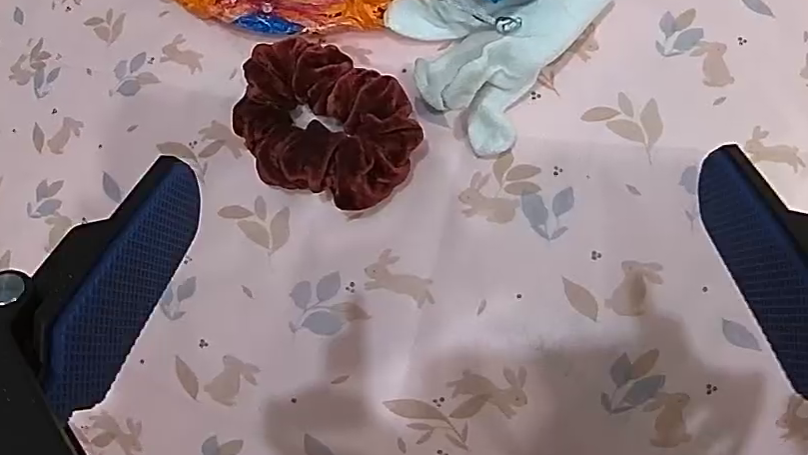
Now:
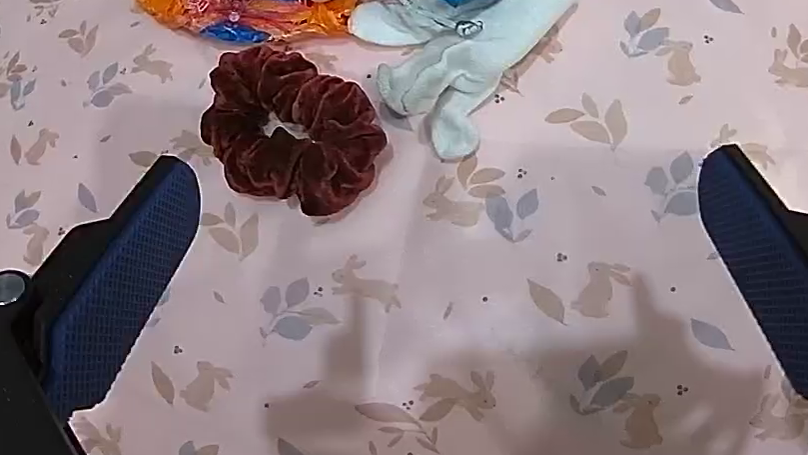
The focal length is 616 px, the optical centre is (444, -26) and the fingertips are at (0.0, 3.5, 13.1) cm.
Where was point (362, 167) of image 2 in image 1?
[398, 162]
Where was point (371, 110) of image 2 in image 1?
[407, 104]
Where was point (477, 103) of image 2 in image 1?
[514, 100]
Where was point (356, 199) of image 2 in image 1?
[390, 194]
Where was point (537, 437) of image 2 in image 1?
[567, 435]
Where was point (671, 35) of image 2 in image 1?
[706, 36]
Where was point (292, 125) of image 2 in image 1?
[327, 118]
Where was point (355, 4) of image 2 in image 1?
out of view
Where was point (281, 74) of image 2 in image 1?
[316, 67]
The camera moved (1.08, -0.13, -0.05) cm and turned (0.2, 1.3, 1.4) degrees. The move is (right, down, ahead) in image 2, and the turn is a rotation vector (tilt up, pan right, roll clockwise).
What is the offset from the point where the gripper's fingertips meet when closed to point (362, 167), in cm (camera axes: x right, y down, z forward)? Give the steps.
In image 1: (398, 162)
Lens distortion: small
Corrected for the turn = (398, 162) rotated by (-0.2, -1.3, -1.4) degrees = (389, 166)
Shift in x = 389 - 362 = 27 px
Pixels from centre = 389 - 444 = -55 px
Depth = (focal length * move right - pixels from centre * move ahead) / shift = (616 * 1.08 - (-55) * (-0.05)) / 27 = (665.28 - 2.75) / 27 = 662.53 / 27 = 24.5 cm
Right of the camera: about -3.4 cm
Down from the camera: about 8.0 cm
Offset = (right, down, depth) - fingertips = (-3.4, 8.0, 24.5) - (0.0, 3.5, 13.1) = (-3.4, 4.5, 11.4) cm
Between the fingers? no
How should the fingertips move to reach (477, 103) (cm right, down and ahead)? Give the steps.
In image 1: (514, 100)
Lens distortion: small
Corrected for the turn = (514, 100) rotated by (-0.2, -1.3, -1.4) degrees = (503, 100)
Shift in x = 503 - 477 = 26 px
Pixels from centre = 503 - 444 = 59 px
Depth = (focal length * move right - pixels from centre * move ahead) / shift = (616 * 1.08 - 59 * (-0.05)) / 26 = (665.28 - (-2.95)) / 26 = 668.23 / 26 = 25.7 cm
Right of the camera = (x - centre x) * depth / focal length = (477 - 444) * 25.7 / 616 = 1.4 cm
Down from the camera = (y - centre y) * depth / focal length = (103 - (-26)) * 25.7 / 616 = 5.4 cm
Offset = (right, down, depth) - fingertips = (1.4, 5.4, 25.7) - (0.0, 3.5, 13.1) = (1.4, 1.9, 12.6) cm
Between the fingers? no
